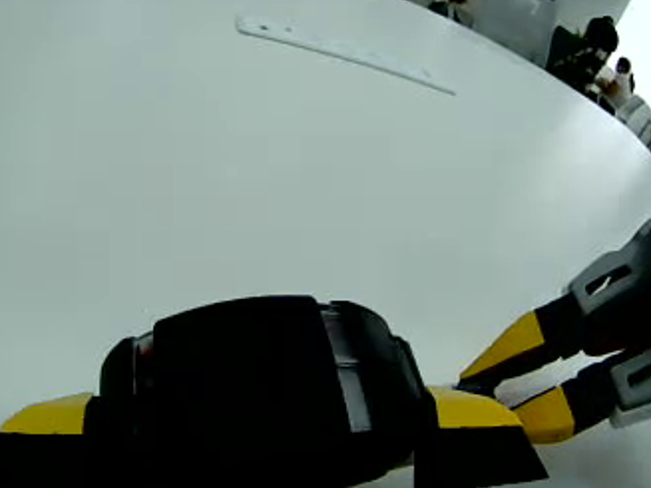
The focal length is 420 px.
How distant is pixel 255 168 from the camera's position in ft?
0.798

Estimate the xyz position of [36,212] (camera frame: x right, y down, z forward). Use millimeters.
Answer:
(-134, -11, 164)

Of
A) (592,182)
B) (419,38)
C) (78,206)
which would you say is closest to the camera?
(78,206)

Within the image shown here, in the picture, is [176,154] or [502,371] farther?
[176,154]

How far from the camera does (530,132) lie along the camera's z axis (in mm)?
506

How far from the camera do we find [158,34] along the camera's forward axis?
1.014 feet

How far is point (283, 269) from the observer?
20.3 cm

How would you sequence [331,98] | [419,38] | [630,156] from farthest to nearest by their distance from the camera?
[630,156]
[419,38]
[331,98]

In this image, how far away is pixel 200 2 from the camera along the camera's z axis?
0.388m

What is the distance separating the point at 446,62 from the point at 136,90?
466 millimetres

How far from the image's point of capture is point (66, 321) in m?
0.142

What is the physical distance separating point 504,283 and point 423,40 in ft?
1.555

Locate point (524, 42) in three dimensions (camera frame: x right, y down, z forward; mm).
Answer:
(858, -797, 1477)

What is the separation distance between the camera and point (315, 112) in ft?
1.023

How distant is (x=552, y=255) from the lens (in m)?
0.315

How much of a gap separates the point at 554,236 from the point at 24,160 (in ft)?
1.304

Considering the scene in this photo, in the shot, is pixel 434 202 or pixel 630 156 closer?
pixel 434 202

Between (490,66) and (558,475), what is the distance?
2.227 ft

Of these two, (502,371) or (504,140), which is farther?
(504,140)

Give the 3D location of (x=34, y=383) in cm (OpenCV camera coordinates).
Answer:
(-10.2, 5.5, 12.1)

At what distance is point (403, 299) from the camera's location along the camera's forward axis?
221mm

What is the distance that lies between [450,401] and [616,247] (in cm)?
41.2

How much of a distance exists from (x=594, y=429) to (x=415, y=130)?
0.279 m
